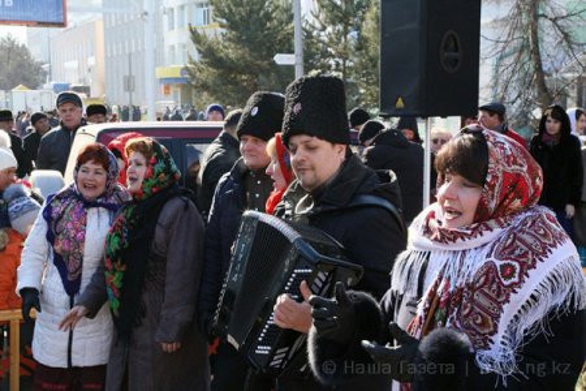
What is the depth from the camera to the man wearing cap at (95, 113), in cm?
1000.0
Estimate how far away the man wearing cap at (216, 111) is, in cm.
1258.6
